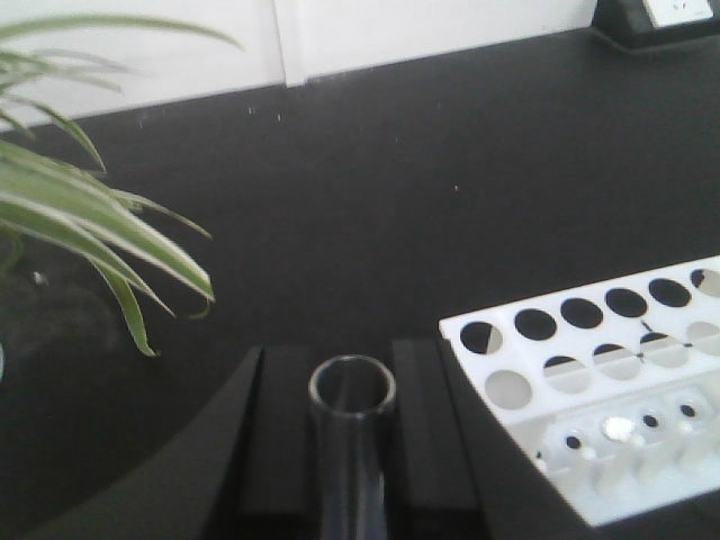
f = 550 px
Depth of the surface at (381, 197) from the viewer, in cm? Roughly is fine. Just the number. 55
depth from camera for the surface at (171, 176)
Measure in cm. Roughly is fine. Just the number. 59
need distance the surface at (525, 224) to the surface at (142, 410)
Measure in cm. Roughly is fine. Just the number. 36
What's the length of the vector from the surface at (171, 176) to the surface at (342, 126), in cm? Roughly is fine. Just the number. 20
How far is the surface at (142, 410) from me, looking through this camera, in cm? Roughly is fine. Just the number. 39
Give me the range from the camera to the surface at (525, 224). Measure in cm. Roughly is fine. Just the number. 51
How far is the surface at (342, 126) from me, looking through this camera, in cm? Roughly is fine. Just the number. 64
Guess how far the surface at (429, 79) is from the lens. Measure in cm. Roughly is fine. Just the number. 71
